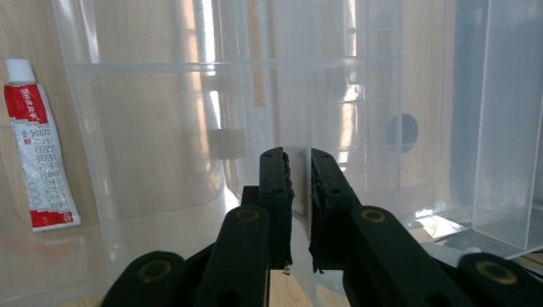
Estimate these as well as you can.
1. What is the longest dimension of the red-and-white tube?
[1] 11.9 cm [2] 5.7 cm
[1] 11.9 cm
